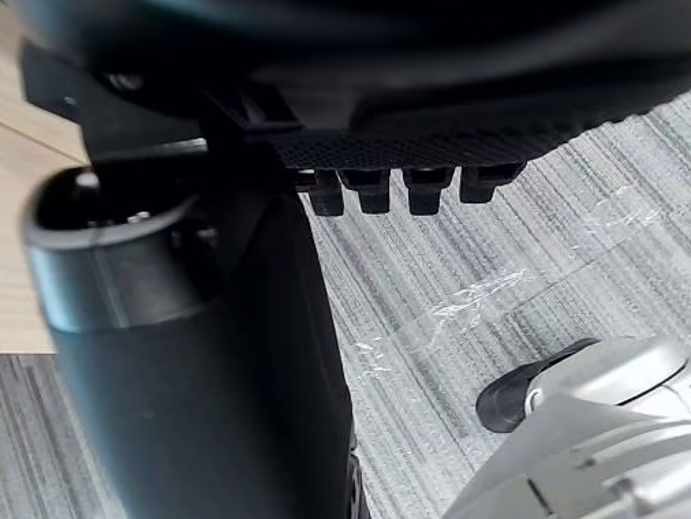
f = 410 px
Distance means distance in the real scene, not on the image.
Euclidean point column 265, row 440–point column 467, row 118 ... 51 millimetres
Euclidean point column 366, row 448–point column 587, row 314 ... 355 millimetres
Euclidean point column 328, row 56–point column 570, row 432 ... 150 millimetres
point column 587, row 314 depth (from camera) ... 518 millimetres
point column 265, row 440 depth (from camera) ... 55 millimetres
